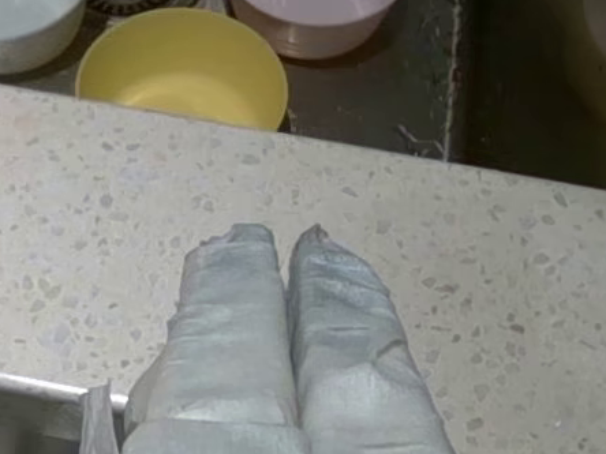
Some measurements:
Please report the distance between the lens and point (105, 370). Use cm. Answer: 23 cm.
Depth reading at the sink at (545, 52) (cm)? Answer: 44 cm.
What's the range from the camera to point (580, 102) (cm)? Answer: 38 cm.
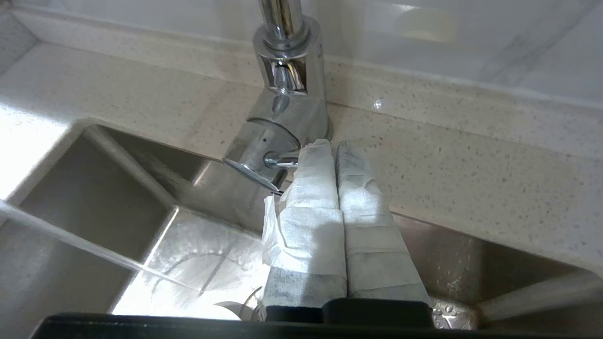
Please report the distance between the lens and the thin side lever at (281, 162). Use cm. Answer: 21 cm.
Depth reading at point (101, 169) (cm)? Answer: 39 cm.
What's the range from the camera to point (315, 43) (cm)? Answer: 20 cm.
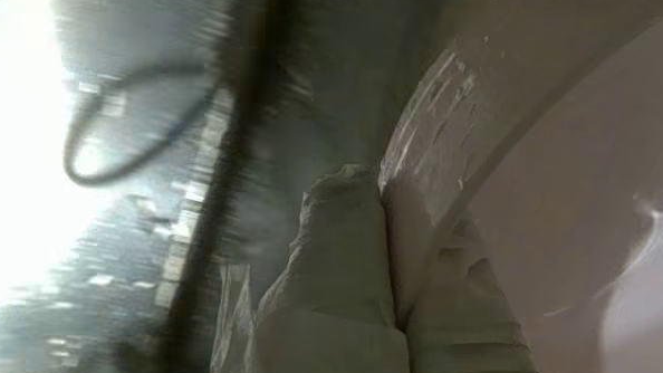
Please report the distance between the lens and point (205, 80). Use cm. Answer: 43 cm.
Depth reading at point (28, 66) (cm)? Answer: 40 cm.
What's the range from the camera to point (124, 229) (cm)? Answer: 43 cm.
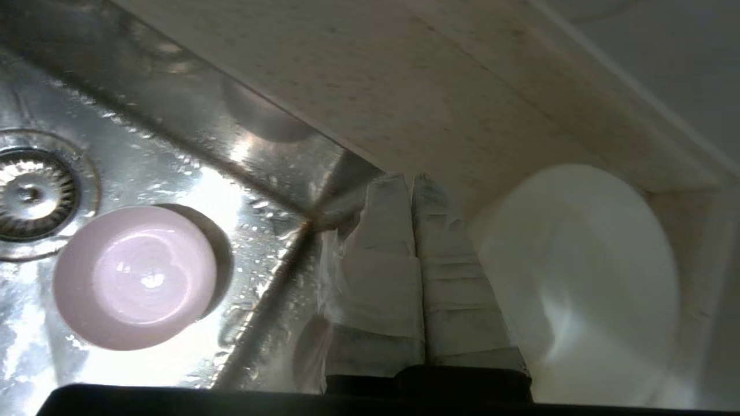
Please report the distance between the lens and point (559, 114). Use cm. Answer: 25 cm.
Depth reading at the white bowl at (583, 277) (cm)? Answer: 22 cm.
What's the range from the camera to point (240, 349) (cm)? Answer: 37 cm.
